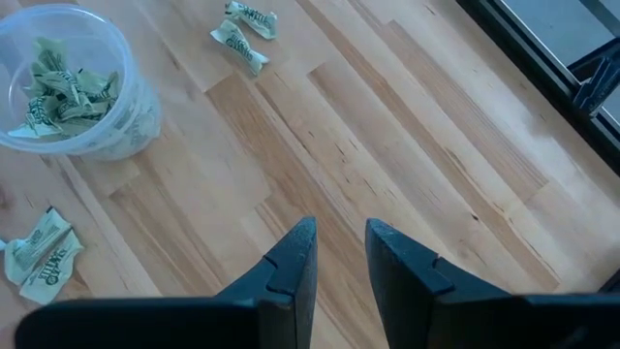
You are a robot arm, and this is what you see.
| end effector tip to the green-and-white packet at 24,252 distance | 301 millimetres |
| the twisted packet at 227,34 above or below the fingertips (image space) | above |
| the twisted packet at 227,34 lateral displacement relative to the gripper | left: 99 millimetres |
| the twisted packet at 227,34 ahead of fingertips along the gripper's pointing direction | 240 millimetres |
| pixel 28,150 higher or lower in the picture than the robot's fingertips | higher |
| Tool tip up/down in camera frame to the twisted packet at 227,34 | up |
